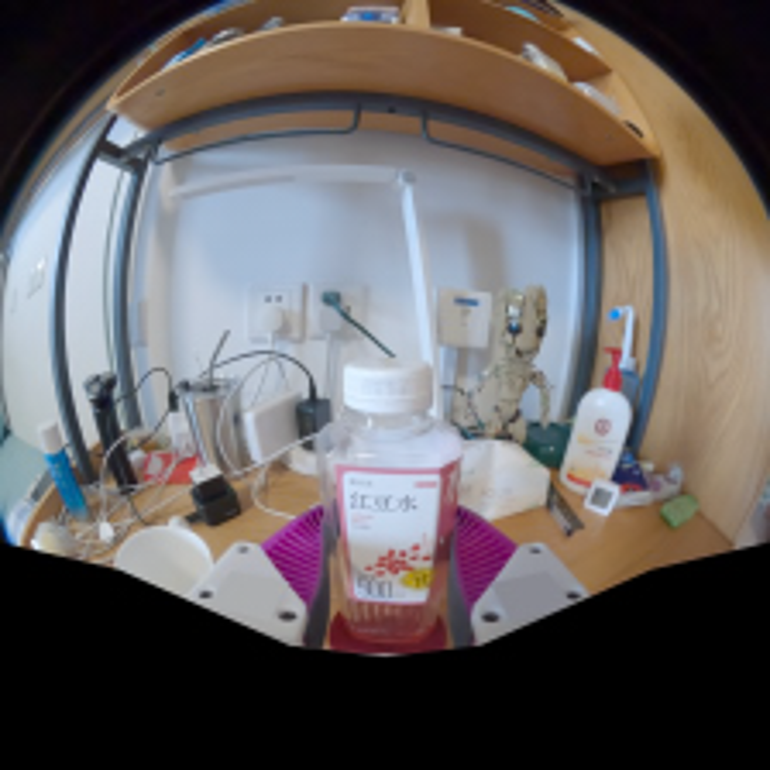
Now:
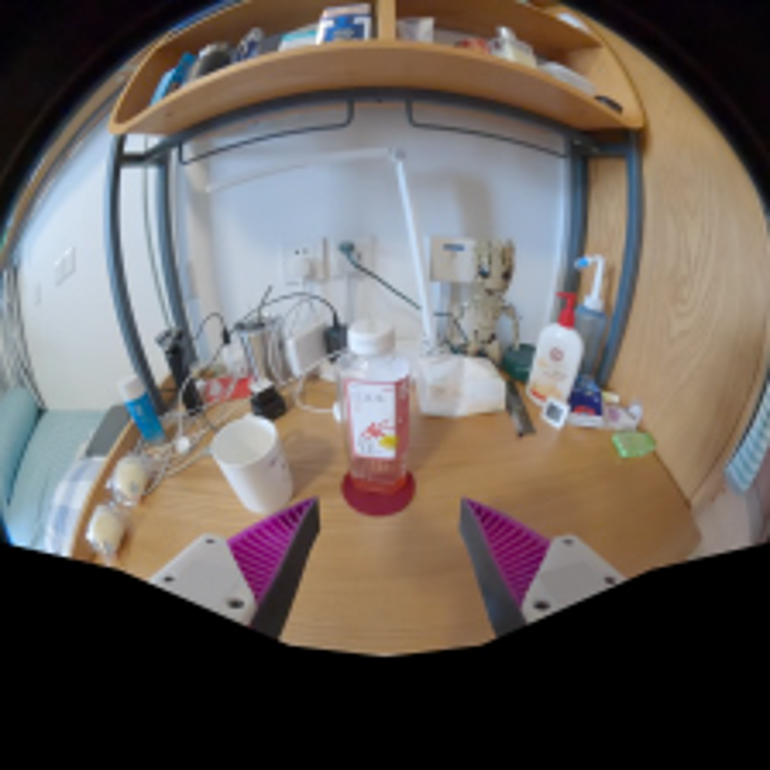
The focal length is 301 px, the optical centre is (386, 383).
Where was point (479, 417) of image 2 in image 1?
[512, 519]
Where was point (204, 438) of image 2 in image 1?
[131, 530]
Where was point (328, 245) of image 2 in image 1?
[308, 294]
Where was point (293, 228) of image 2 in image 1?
[267, 268]
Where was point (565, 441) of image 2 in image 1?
[613, 529]
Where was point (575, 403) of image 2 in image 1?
[621, 481]
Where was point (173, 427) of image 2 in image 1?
[98, 505]
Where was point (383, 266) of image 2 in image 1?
[376, 325]
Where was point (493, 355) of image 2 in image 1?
[518, 437]
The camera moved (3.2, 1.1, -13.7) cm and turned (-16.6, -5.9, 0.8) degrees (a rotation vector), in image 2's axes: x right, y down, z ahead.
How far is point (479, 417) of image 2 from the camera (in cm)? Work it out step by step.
Match in image 1: (512, 519)
Lens distortion: too large to triangulate
Estimated depth ≈ 44.0 cm
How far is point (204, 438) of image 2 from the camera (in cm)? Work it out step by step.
Match in image 1: (131, 530)
Lens distortion: too large to triangulate
Estimated depth ≈ 40.3 cm
